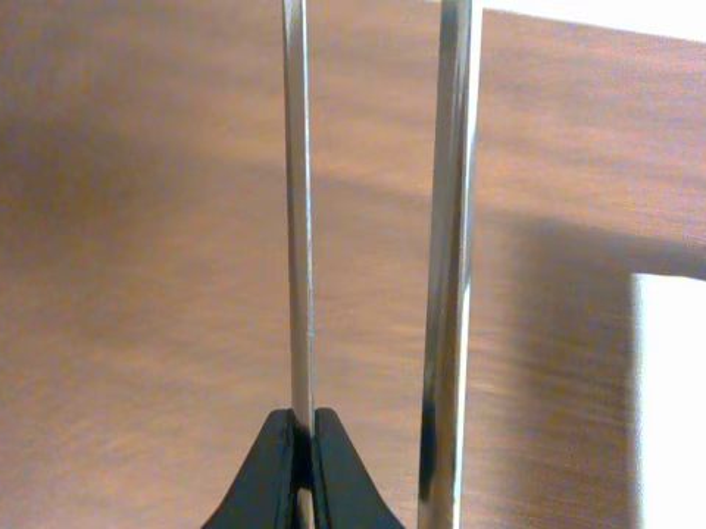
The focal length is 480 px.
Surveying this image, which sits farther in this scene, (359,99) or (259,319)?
(359,99)

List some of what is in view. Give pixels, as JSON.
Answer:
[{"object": "thin metal strip", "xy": [294, 221]}]

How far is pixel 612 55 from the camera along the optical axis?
0.310 meters

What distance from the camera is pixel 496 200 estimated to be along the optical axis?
0.271 meters

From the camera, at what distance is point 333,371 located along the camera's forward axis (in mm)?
232

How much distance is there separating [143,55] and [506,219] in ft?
0.777

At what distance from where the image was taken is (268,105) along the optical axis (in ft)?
0.913

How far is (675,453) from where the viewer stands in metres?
0.236

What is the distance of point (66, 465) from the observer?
0.207 metres

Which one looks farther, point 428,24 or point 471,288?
point 428,24

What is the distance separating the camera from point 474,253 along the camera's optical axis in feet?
0.850

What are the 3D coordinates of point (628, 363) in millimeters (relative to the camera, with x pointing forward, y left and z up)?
(248, -135, -49)

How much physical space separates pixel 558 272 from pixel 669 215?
7.5 centimetres

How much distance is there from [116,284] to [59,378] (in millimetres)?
53

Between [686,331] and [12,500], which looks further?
[686,331]

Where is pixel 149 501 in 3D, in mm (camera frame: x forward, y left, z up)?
(206, 92, -107)

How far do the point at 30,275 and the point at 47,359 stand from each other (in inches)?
1.83

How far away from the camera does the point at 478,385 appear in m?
0.237
